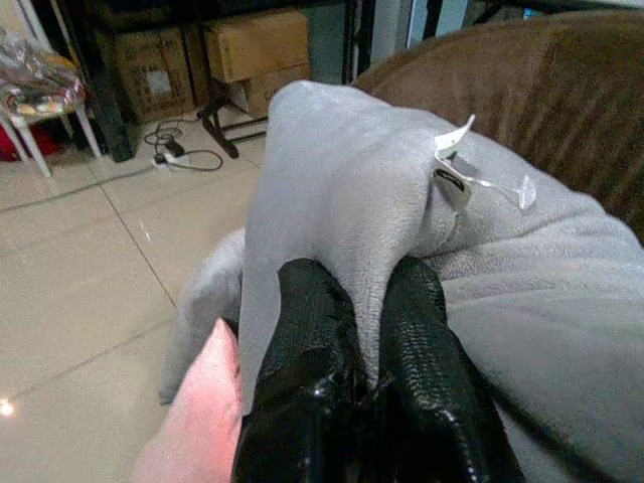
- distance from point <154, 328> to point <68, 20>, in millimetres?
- 1057mm
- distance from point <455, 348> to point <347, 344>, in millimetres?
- 16mm
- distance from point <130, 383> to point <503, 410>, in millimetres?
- 1010mm
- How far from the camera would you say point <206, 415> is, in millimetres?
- 559mm
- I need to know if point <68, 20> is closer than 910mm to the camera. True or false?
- false
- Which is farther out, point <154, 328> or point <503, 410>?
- point <154, 328>
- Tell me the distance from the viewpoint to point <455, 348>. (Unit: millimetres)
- 62mm
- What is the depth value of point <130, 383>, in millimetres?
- 913mm
